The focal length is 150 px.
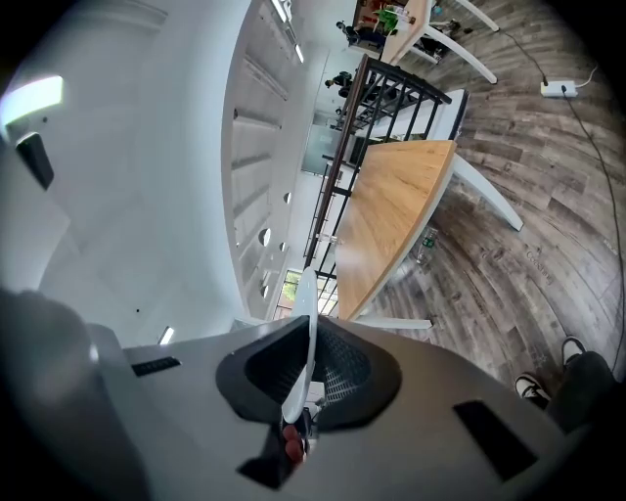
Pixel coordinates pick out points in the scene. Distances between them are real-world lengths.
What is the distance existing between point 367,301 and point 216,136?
175.9 centimetres

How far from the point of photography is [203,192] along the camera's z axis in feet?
4.58

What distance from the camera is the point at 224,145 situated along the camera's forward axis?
115.2 centimetres

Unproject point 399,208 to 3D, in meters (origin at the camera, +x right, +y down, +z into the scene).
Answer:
(0.309, -0.131, 0.479)

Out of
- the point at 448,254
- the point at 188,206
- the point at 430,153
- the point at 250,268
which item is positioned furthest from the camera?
the point at 250,268

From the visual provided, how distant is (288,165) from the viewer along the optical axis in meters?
5.13

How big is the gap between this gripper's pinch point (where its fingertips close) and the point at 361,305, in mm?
588

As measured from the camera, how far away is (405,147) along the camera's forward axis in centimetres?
48.6

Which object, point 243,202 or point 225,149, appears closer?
point 225,149

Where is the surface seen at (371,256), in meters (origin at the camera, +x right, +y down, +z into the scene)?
(0.256, 0.051, 0.629)

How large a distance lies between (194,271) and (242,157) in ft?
10.62

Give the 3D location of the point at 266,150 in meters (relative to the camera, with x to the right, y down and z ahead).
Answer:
(-1.656, -3.367, 4.572)

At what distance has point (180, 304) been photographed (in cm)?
186.2

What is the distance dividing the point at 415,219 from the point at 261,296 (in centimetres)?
587.2

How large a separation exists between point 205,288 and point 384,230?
10.332 feet

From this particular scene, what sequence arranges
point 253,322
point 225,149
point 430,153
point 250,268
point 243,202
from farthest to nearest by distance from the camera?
point 250,268 > point 243,202 > point 253,322 > point 225,149 > point 430,153

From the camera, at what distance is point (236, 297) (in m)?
2.72

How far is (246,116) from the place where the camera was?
2804 millimetres

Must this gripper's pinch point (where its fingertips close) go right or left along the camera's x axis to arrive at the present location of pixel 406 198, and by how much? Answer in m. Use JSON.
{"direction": "right", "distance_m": 0.326}

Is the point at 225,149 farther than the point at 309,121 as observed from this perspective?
No

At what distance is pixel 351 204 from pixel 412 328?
3.352 ft

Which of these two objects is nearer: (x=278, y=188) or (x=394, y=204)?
(x=394, y=204)

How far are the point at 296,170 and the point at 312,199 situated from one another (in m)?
1.39

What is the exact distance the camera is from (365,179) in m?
0.95

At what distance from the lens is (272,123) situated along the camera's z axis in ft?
13.15

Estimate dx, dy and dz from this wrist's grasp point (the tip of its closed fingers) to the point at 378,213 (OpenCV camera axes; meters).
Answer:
(0.313, -0.203, 0.553)

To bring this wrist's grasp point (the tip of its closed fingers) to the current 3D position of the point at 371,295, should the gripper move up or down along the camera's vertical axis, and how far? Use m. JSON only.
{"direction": "down", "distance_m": 0.149}
